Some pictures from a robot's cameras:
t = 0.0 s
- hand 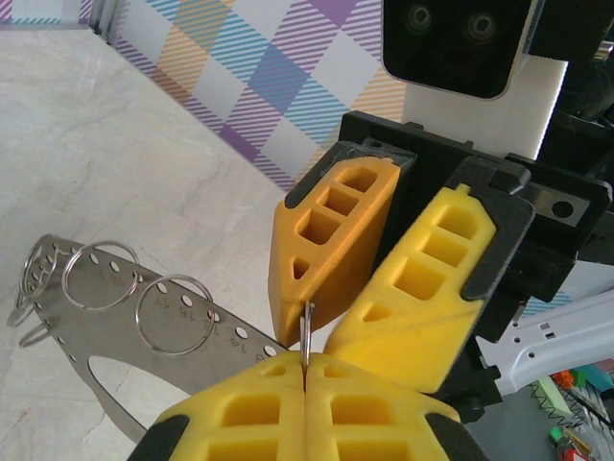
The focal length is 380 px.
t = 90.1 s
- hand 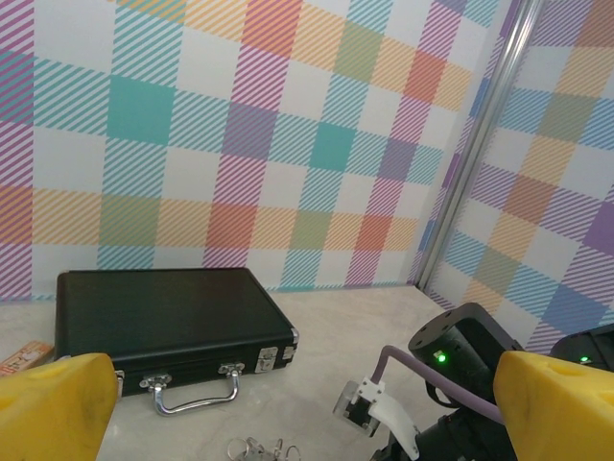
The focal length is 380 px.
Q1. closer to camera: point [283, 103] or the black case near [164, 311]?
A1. the black case near [164, 311]

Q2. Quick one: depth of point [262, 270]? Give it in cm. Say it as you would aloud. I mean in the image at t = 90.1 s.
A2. seventy-seven centimetres

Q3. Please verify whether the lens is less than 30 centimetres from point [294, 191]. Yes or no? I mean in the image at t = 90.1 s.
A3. no

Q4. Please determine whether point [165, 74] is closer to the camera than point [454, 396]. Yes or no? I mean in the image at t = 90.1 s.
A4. no

